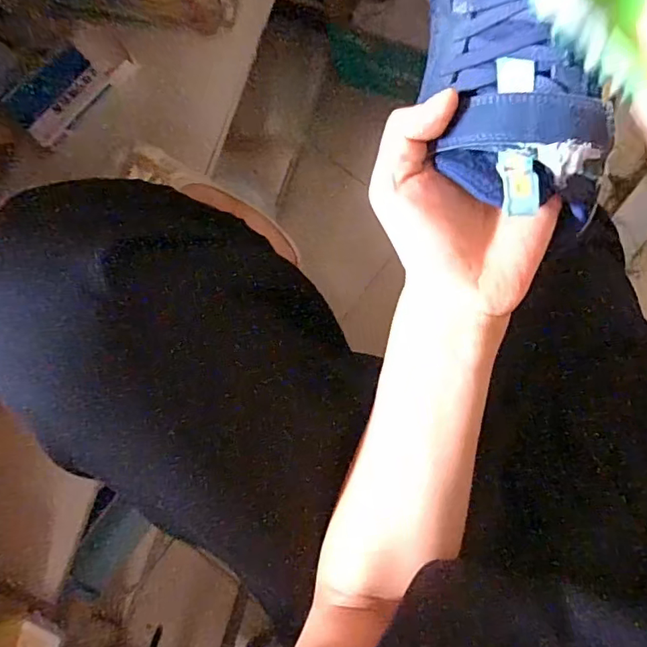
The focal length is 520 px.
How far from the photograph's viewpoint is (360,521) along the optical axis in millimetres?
307

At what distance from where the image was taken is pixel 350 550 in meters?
0.308

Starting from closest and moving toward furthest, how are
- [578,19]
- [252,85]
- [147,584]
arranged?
[578,19] < [252,85] < [147,584]

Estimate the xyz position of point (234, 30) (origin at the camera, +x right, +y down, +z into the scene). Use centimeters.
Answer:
(-10.7, -35.8, 65.9)

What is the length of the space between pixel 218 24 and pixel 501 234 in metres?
0.561

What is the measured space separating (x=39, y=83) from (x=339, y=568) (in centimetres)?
64.7

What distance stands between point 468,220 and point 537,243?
37 mm

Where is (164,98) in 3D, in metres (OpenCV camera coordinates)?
(-0.195, -0.279, 0.672)

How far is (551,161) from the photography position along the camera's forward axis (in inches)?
9.08

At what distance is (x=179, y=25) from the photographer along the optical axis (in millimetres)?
656

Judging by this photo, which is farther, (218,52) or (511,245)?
(218,52)

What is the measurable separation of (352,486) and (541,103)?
22.8 centimetres

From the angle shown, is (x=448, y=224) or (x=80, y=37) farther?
(x=80, y=37)

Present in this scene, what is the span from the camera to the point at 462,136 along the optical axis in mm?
239

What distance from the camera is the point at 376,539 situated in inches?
11.74

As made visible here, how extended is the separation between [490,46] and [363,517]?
25.4 centimetres

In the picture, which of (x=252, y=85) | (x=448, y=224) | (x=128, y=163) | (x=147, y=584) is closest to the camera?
(x=448, y=224)

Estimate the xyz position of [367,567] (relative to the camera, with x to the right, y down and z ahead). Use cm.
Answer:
(2.6, 14.1, 29.8)

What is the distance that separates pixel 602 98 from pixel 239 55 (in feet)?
1.766

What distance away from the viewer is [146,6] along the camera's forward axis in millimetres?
655

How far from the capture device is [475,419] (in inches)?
11.07

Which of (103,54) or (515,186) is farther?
(103,54)

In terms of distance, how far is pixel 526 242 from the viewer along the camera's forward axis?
9.81 inches
